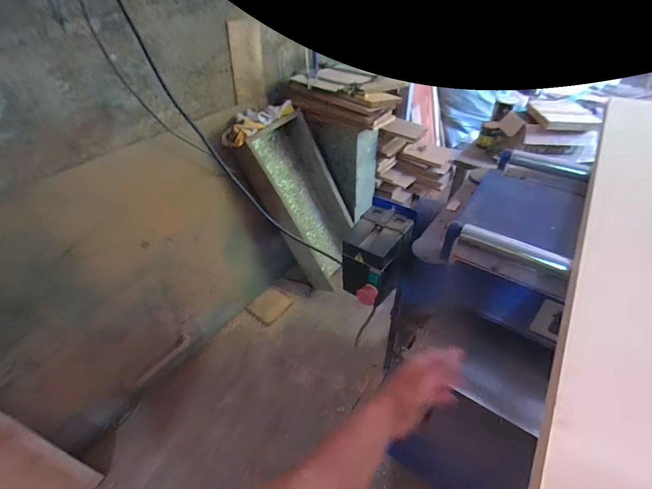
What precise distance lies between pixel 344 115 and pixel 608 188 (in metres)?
1.061

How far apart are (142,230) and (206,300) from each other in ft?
1.334

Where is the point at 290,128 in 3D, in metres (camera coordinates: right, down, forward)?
(-0.158, -0.525, 1.511)

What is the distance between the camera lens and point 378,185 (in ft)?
6.057

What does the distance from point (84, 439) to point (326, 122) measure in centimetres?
159.1

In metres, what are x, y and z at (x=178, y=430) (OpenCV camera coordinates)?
(-0.581, 0.733, 1.320)

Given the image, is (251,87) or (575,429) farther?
(251,87)

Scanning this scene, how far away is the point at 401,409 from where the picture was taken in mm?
415

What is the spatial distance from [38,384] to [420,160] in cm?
188.7

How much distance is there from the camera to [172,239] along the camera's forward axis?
141.4 centimetres

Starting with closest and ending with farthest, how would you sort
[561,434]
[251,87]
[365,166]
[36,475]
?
1. [561,434]
2. [36,475]
3. [251,87]
4. [365,166]

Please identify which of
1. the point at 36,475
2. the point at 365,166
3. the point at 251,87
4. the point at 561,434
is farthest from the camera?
the point at 365,166

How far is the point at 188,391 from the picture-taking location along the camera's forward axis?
1.390 meters

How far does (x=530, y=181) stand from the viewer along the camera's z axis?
2.497 ft

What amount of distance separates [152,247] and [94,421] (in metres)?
0.684

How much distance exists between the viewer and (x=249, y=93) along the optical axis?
1.454m

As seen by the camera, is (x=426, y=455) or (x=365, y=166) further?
(x=365, y=166)

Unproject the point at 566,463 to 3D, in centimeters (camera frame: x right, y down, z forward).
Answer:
(21.0, 19.2, 29.4)

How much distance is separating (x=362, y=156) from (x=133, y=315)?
47.76 inches

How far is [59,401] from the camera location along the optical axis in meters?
1.212

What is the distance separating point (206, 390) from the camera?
139.1cm

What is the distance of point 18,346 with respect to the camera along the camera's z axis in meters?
1.108

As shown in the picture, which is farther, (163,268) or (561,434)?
(163,268)
